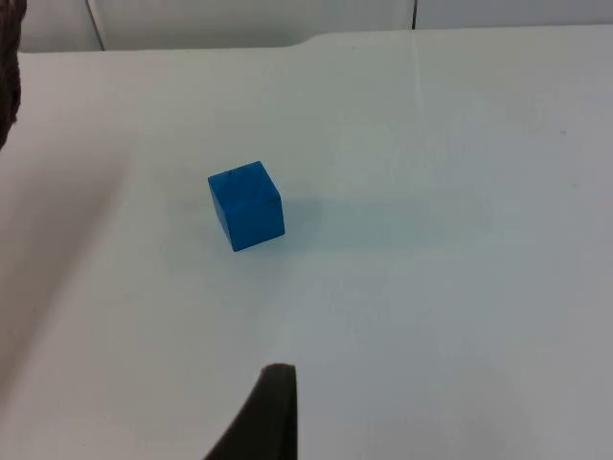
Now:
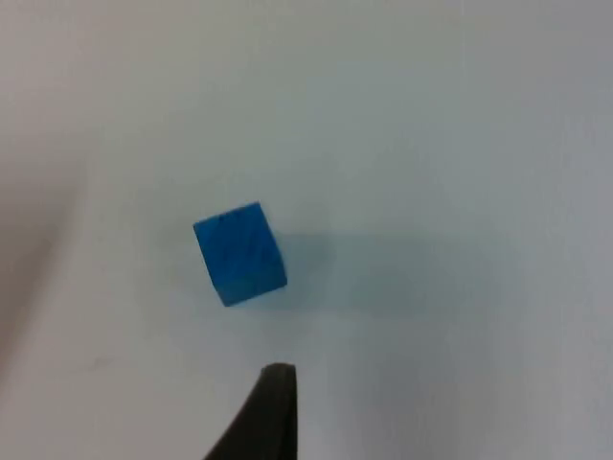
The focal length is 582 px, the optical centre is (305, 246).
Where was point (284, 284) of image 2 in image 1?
[283, 233]
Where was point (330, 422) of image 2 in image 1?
[326, 324]
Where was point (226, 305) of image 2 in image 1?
[234, 250]
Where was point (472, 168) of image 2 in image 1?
[429, 151]
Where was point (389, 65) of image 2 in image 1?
[358, 92]
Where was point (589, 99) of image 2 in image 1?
[516, 104]
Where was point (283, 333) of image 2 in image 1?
[282, 267]
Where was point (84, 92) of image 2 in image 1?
[115, 120]
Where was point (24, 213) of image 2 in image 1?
[64, 199]
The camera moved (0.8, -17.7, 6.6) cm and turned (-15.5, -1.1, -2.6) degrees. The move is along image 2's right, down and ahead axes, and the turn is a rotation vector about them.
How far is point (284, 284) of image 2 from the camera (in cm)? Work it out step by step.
Same point in image 1: (283, 233)
Lens distortion: small
Without the rotation = (283, 233) rotated by (15.5, 1.1, 2.6) degrees = (298, 70)
Shift in y = 70 - 284 = -214 px
Pixels from centre = 70 - 246 = -176 px
Depth = (focal length · move down - pixels from centre · move ahead) / shift = (582 · (-17.7) - (-176) · 6.6) / (-214) = (-10301.4 - (-1161.6)) / (-214) = -9139.8 / (-214) = 42.7 cm
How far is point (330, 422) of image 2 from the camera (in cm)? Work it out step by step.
Same point in image 1: (326, 324)
Lens distortion: small
Without the rotation = (326, 324) rotated by (15.5, 1.1, 2.6) degrees = (337, 167)
Shift in y = 167 - 422 = -255 px
Pixels from centre = 167 - 246 = -79 px
Depth = (focal length · move down - pixels from centre · move ahead) / shift = (582 · (-17.7) - (-79) · 6.6) / (-255) = (-10301.4 - (-521.4)) / (-255) = -9780 / (-255) = 38.4 cm
